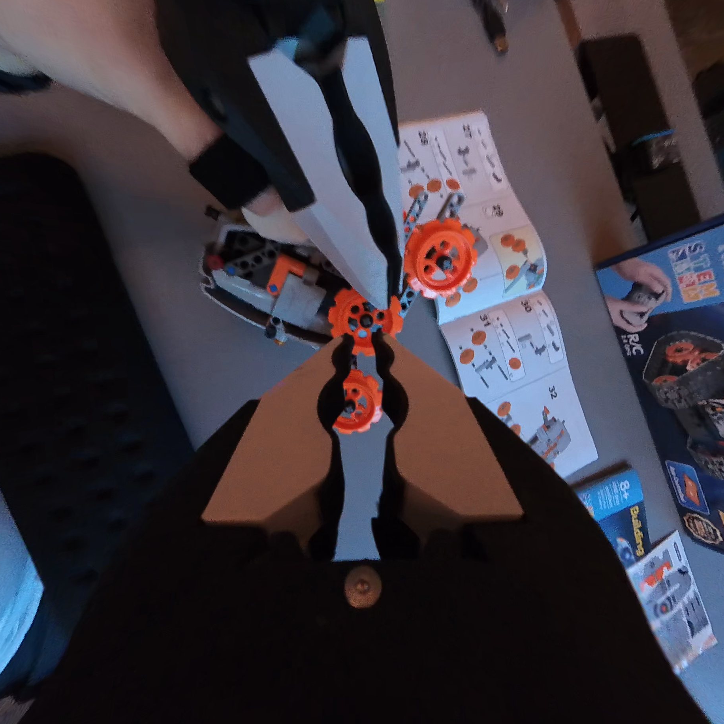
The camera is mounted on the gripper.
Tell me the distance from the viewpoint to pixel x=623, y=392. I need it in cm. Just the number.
33.7
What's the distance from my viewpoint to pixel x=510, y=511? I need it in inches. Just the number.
2.5
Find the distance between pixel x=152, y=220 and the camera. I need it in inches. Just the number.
9.4
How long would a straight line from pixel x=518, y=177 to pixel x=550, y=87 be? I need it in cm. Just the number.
11.7
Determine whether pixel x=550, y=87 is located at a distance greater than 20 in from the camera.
no
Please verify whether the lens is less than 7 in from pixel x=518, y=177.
no
